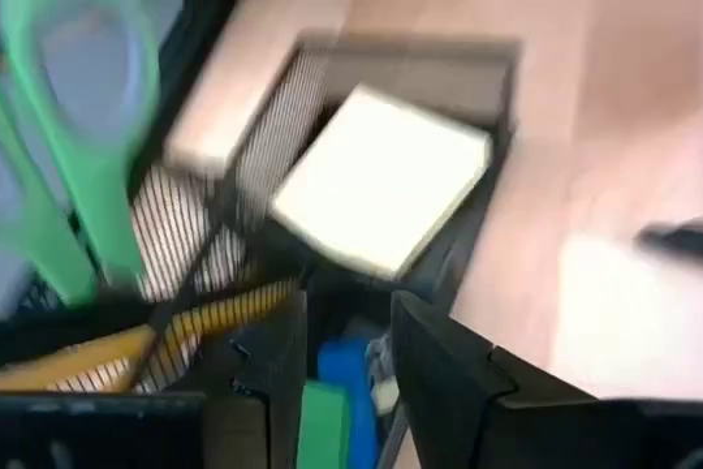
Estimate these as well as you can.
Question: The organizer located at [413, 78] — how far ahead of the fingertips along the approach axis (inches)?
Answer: Approx. 5.4 inches

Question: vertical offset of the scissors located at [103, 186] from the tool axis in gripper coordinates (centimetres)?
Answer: 2.7 centimetres up

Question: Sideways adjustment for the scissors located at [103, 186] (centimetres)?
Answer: 7.2 centimetres to the left

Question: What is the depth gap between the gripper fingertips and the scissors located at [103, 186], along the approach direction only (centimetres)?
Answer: Approx. 2.6 centimetres

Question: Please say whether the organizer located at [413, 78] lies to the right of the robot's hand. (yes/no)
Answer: Yes

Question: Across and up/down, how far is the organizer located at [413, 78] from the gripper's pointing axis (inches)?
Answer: 1.7 inches to the right; 2.3 inches up

